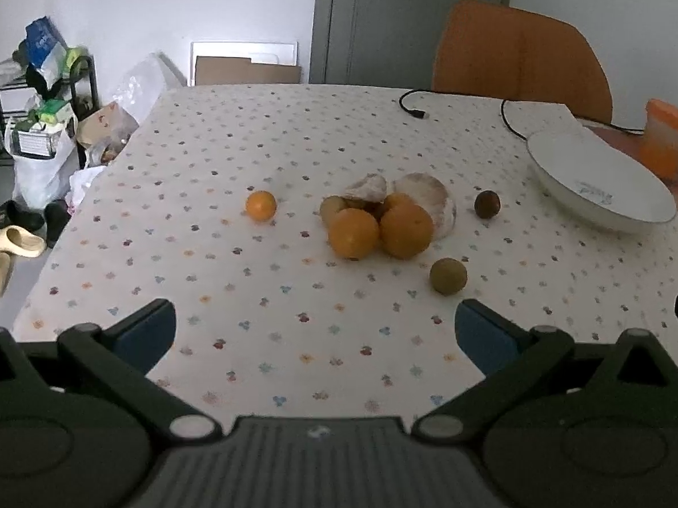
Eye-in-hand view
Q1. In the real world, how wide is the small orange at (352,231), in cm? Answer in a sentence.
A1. That'd be about 3.6 centimetres.

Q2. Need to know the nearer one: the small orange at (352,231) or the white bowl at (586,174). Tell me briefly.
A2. Going with the small orange.

